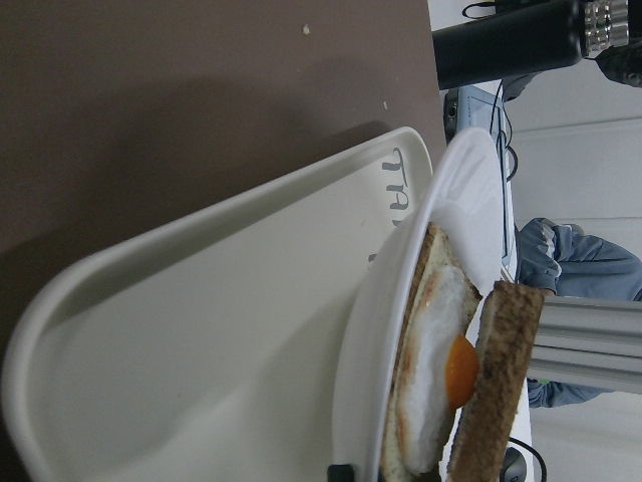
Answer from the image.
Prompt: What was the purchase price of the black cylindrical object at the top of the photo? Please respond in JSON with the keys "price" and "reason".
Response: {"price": null, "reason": "The purchase price cannot be determined from the photo."}

Prompt: what depth is the fried egg at (432, 401) at
In centimetres, please. No need to be exact.
Response: Looks like 15 centimetres.

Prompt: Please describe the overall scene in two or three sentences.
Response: The photo shows a close, tilted view of a brown surface bearing a pale tray with dark lettering, next to a white dish containing toasted bread and a fried egg. A black cylindrical object with a metallic end lies towards the top of the view. In the background, a person in blue clothing, some cables and a light-coloured floor are partly visible.

Prompt: How far does point (392, 423) sit from point (344, 421)? In centimetres, please. No need to be exact.
Response: Somewhere around 2 centimetres.

Prompt: quick check: point (60, 132) or the tray at (201, 351) closer to cam?
Response: Point (60, 132), I think.

Prompt: how far is it the tray at (201, 351) to the fried egg at (432, 401)
In centimetres, please. No need to be exact.
Response: Close to 8 centimetres.

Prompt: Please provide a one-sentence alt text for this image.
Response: A tilted white dish holding a fried egg and toasted bread is seen beside a pale tray on a brown surface.

